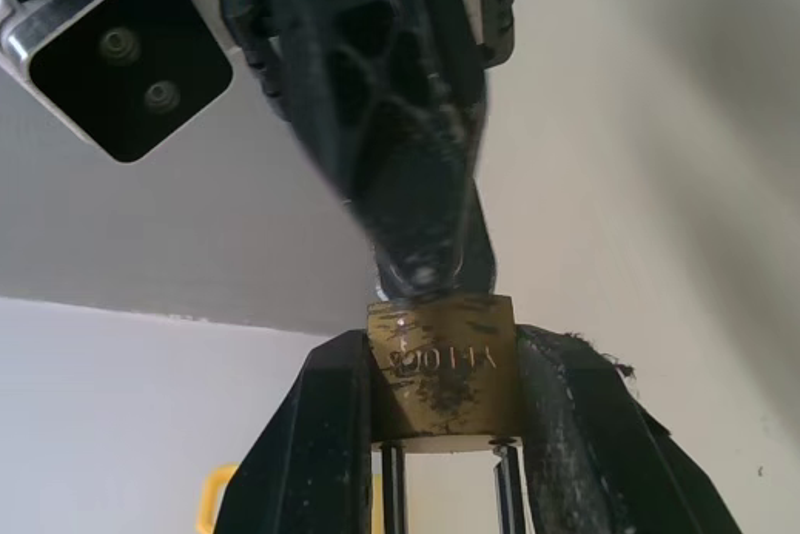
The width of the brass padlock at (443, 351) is 0.020m.
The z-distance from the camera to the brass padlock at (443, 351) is 0.091m.
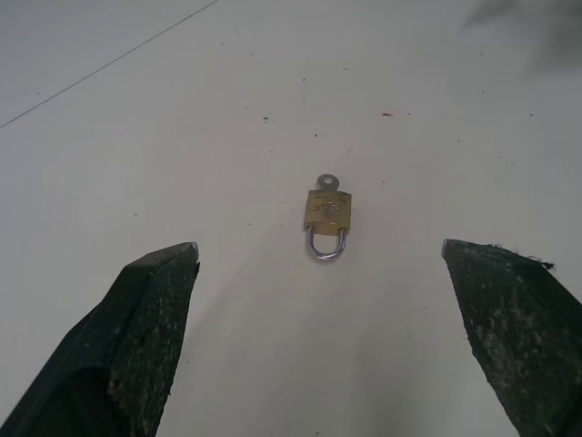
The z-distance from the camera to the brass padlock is 0.180m.
